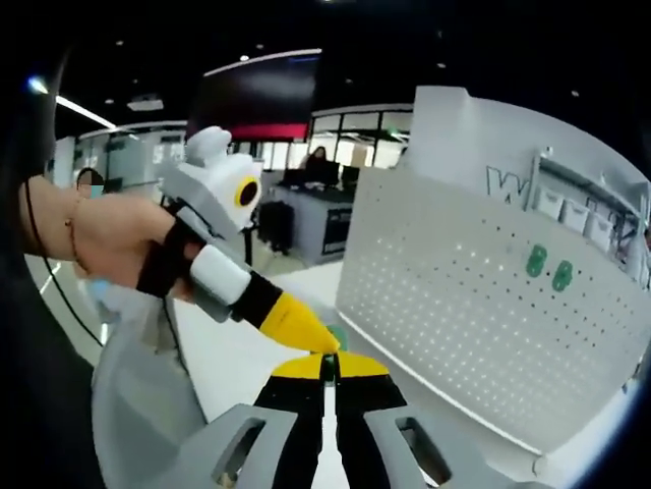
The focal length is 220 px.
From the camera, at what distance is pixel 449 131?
203.9 cm

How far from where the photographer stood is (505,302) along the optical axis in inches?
9.37

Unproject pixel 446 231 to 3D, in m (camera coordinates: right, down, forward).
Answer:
(0.187, -0.033, 0.310)

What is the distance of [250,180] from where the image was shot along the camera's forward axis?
0.520ft

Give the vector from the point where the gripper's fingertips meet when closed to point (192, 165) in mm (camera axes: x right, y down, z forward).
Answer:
(-120, -124, 8)

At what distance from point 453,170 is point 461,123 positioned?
63.6cm

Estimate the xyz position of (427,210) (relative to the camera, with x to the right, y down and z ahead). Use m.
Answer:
(0.164, -0.070, 0.330)

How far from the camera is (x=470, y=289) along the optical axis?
0.28m

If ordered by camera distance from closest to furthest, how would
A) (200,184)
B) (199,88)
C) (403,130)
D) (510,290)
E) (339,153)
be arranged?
(200,184) < (510,290) < (199,88) < (403,130) < (339,153)

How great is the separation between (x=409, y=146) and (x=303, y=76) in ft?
7.93

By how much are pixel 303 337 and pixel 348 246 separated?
1.258 ft

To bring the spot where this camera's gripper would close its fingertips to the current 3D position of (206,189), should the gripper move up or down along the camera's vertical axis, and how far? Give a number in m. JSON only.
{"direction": "up", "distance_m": 0.097}

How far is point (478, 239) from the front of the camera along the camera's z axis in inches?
10.54

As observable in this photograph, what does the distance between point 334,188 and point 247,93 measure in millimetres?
2736

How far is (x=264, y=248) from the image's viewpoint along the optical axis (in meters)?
2.75

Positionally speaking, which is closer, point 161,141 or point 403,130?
point 403,130

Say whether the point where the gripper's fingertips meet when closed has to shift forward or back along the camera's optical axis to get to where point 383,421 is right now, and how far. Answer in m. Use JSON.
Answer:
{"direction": "back", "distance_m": 0.079}

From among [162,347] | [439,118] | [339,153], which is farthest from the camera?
[339,153]

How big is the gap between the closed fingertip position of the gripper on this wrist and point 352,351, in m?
0.35

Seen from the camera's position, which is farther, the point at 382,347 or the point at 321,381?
the point at 382,347

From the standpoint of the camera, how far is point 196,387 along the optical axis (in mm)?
271

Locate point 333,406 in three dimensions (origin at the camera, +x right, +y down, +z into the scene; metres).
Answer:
(0.006, 0.266, 0.303)

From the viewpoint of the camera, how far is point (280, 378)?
0.251ft

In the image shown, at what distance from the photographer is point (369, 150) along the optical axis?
149.19 inches

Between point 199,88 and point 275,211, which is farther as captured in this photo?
point 275,211

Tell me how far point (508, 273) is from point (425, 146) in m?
2.67

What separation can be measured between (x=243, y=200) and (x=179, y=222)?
6.1cm
